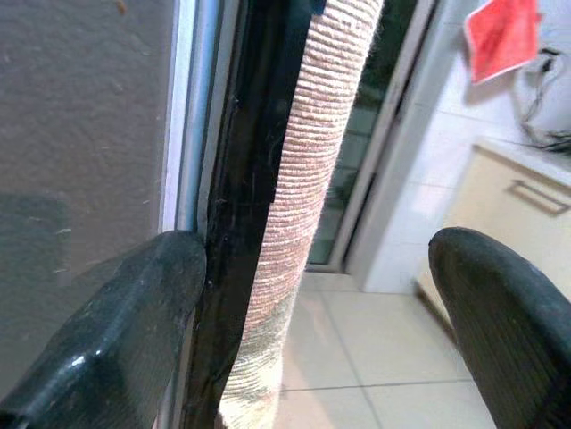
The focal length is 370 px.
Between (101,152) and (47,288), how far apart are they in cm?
4.3

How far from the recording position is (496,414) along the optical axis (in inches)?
2.83

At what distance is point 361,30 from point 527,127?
1168 mm

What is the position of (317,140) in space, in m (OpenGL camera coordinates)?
(0.007, 0.019, -0.093)

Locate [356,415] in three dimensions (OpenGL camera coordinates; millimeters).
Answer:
(169, -501, -905)

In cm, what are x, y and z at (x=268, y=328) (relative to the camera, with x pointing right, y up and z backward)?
(-0.7, -3.8, -12.2)

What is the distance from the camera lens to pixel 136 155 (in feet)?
0.30

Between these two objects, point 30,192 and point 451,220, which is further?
point 451,220

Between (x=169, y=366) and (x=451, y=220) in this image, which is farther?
(x=451, y=220)

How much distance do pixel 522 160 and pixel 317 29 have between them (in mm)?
1064

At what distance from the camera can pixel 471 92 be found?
39.49 inches

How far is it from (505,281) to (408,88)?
1070 mm

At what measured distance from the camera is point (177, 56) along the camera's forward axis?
7.5cm

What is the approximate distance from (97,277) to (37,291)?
0.051ft

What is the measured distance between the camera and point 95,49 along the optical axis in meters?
0.08

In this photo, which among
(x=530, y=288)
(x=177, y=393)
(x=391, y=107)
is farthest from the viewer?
(x=391, y=107)

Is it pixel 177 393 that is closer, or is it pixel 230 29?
pixel 230 29

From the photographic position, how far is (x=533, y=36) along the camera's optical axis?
895 millimetres

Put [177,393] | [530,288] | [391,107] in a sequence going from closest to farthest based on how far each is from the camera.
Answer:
[530,288], [177,393], [391,107]

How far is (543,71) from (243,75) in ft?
3.87

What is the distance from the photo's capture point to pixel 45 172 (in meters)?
0.08

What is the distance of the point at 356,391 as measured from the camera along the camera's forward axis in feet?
3.11

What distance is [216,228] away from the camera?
94 mm
